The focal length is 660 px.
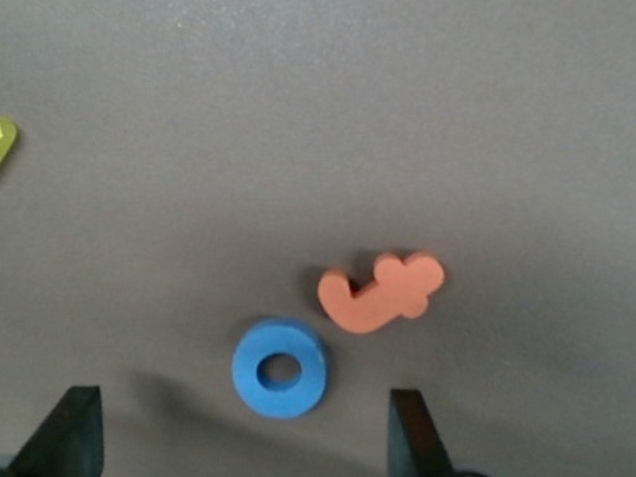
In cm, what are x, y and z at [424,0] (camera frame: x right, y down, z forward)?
(2.7, -6.0, 16.1)

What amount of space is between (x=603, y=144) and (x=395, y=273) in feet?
0.203

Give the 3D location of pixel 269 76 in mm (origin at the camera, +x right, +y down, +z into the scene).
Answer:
(-13, -42, 166)

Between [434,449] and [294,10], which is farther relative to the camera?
[294,10]

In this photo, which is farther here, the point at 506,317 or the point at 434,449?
the point at 506,317

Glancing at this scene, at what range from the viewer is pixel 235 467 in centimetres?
18.5

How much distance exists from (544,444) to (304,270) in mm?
78

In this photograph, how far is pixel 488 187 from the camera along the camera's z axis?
0.168m

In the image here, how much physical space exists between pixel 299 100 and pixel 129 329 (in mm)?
78

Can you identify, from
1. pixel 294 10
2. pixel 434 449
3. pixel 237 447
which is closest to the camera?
pixel 434 449

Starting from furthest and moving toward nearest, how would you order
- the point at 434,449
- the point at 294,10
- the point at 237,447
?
the point at 237,447 > the point at 294,10 > the point at 434,449

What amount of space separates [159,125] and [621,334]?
0.132 m

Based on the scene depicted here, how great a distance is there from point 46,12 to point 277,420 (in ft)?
0.413

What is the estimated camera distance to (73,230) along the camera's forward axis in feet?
0.574

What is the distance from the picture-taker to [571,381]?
177 mm

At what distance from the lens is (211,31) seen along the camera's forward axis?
0.164 metres

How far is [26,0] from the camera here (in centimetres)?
16.4

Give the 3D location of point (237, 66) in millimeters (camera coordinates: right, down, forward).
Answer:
(-21, -45, 165)

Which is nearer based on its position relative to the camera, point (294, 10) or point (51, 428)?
point (51, 428)

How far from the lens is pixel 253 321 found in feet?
0.583

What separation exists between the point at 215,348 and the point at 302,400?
27 mm

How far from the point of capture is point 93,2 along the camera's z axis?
0.164 meters

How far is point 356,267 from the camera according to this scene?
6.84 inches
